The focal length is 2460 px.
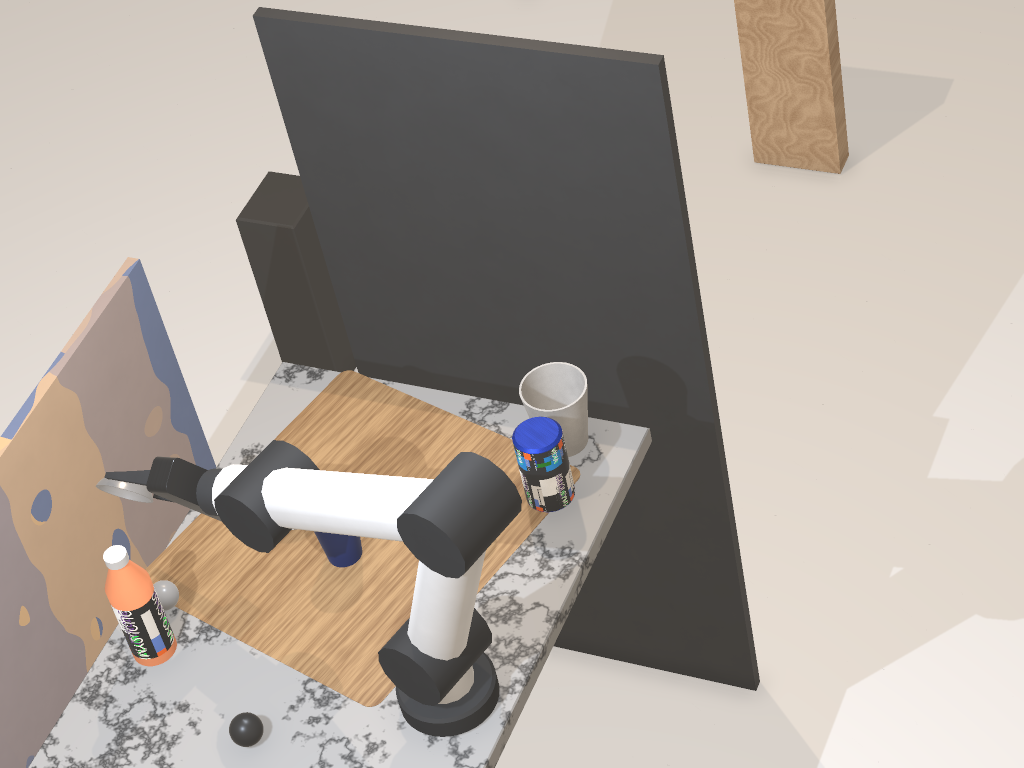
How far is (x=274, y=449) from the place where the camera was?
9.976 ft

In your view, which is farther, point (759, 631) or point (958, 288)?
point (958, 288)

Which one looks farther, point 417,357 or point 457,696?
point 417,357

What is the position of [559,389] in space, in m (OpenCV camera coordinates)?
(0.064, 0.007, 3.319)

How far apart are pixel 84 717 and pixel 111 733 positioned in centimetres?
4.9

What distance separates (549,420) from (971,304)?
5.177 feet

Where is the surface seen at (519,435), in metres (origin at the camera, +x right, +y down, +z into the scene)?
(0.010, 0.067, 3.186)

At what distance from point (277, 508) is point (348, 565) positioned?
0.291 metres

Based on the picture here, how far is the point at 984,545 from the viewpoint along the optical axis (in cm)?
413.5

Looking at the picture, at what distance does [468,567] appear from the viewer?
2.687 m

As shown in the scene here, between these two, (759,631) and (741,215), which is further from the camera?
(741,215)

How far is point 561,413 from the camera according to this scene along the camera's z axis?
3237mm

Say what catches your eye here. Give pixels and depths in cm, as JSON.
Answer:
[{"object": "ball", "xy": [246, 729], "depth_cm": 302.7}]

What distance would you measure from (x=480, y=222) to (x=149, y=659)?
0.770 metres

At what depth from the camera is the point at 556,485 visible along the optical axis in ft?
10.534

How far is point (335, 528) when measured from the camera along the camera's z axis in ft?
9.468

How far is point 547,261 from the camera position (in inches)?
135.72

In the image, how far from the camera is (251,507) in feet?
9.797
